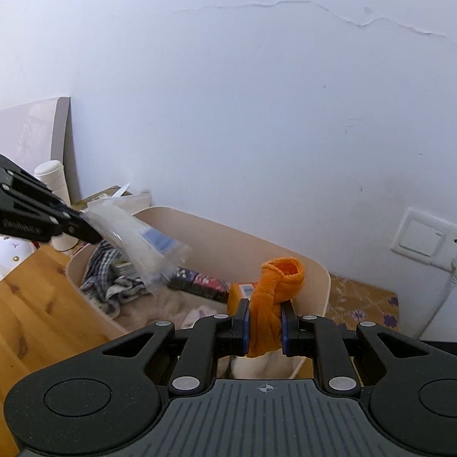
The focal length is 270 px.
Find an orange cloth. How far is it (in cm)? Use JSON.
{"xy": [280, 283], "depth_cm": 11.5}
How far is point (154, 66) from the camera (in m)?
0.375
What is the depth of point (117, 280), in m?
0.263
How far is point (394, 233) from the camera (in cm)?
41.5
